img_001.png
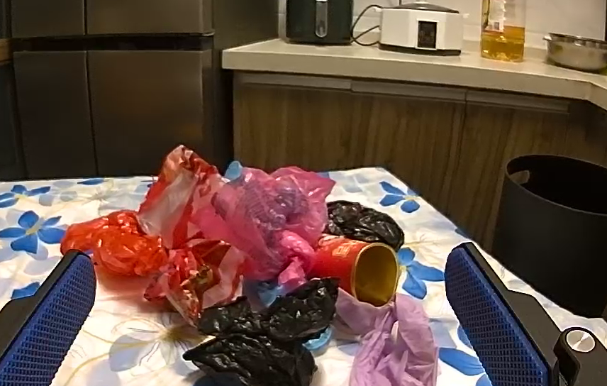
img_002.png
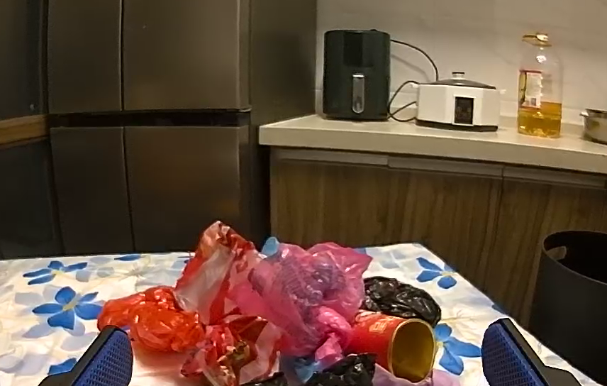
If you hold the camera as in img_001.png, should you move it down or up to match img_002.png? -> up
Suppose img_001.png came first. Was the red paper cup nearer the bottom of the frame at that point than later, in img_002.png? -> no
